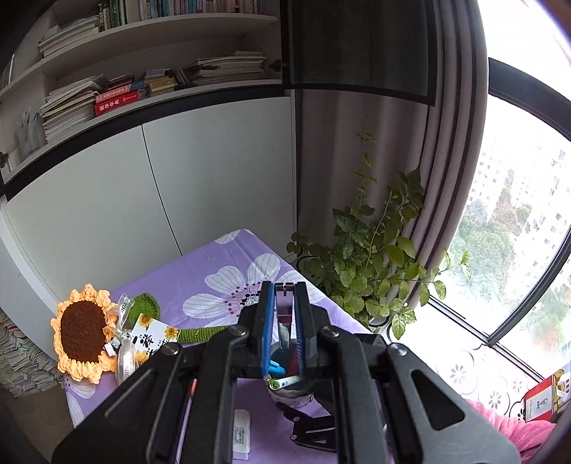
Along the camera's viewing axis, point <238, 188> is 29.8 inches out.
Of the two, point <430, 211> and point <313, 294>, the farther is point <430, 211>.
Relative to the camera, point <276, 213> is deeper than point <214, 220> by 7.5 inches.
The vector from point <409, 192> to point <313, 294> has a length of 17.9 inches.
